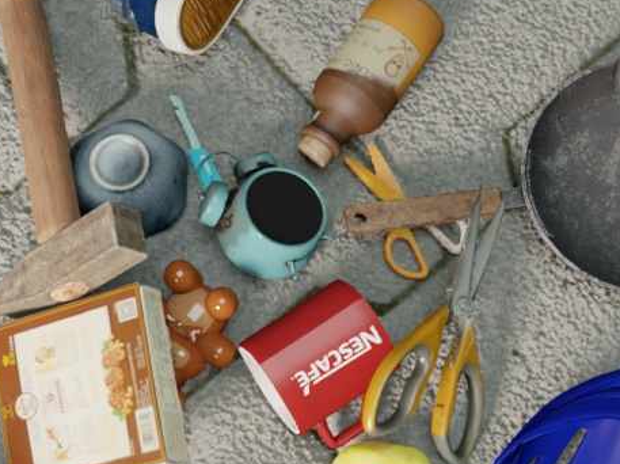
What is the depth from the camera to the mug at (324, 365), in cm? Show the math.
Edge pixels: (280, 316), (358, 434)
Real size across the view: about 11.3 cm
Size in pixels = sqrt((358 - 280)^2 + (434 - 316)^2) = 141 px
Focal length: about 1240 px
Depth = focal length * real size / size in pixels = 1240 * 11.3 / 141 = 99.4 cm
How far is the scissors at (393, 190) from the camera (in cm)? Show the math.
Edge pixels: (364, 144), (458, 254)
Real size across the view: about 12.1 cm
Size in pixels = sqrt((458 - 364)^2 + (254 - 144)^2) = 145 px
Depth = focal length * real size / size in pixels = 1240 * 12.1 / 145 = 103.5 cm
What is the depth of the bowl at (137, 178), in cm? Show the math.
Edge pixels: (72, 166), (189, 166)
Real size across the view: about 9.8 cm
Size in pixels = 189 - 72 = 117 px
Depth = focal length * real size / size in pixels = 1240 * 9.8 / 117 = 103.9 cm
